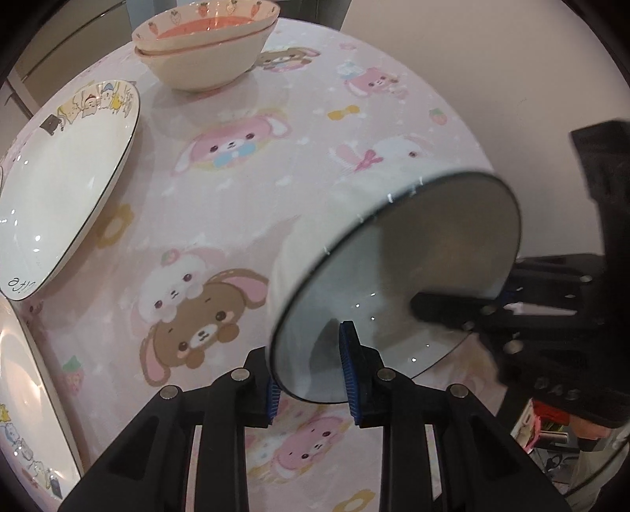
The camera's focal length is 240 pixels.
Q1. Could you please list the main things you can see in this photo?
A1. There are white dishes with dark rims, stacked bowls, a tablecloth with cartoon animals, and black robotic grippers.

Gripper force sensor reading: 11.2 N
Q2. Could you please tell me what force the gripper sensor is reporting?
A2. The gripper force sensor is reporting 11.2 N.

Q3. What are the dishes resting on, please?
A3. A pink tablecloth with cartoon animals

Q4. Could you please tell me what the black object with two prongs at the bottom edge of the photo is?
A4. A robot gripper

Q5. How far is the spot at pixel (225, 219) from the tilted white bowl near (397, 283)?
A5. 0.112 meters or so.

Q6. The spot at pixel (313, 138) or the tilted white bowl near (397, 283), farther from camera?
A6. It's the spot at pixel (313, 138).

